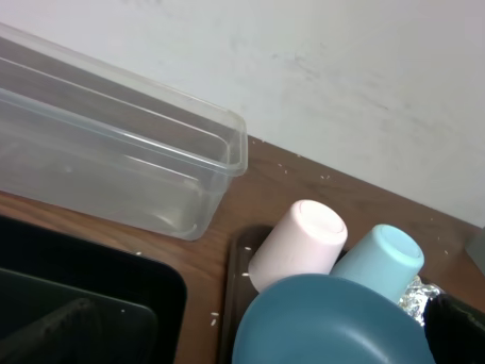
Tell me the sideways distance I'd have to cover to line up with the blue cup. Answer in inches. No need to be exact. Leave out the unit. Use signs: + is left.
-4
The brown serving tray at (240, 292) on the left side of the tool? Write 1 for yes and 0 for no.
1
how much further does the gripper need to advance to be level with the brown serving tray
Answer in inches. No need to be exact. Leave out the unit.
7
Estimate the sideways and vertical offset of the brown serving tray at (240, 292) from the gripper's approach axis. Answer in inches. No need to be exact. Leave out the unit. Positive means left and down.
[1, 6]
